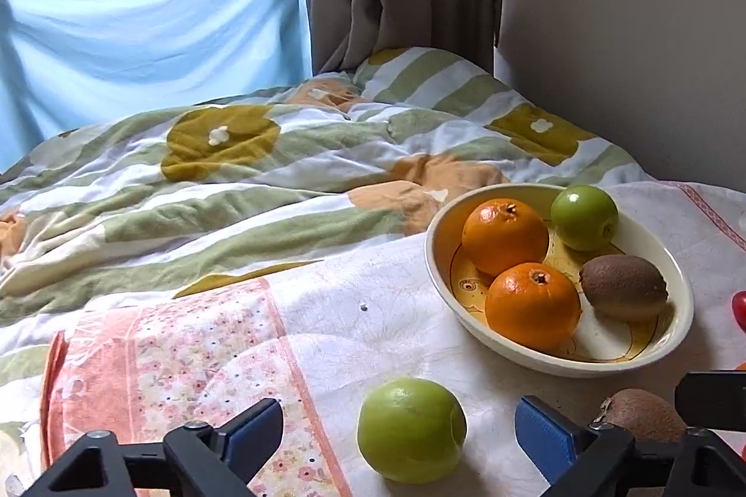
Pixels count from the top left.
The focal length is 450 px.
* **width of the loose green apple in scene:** 5.2 cm.
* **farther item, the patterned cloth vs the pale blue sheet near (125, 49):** The pale blue sheet.
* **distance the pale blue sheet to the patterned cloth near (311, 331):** 133.9 cm.
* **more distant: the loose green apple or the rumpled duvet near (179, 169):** The rumpled duvet.
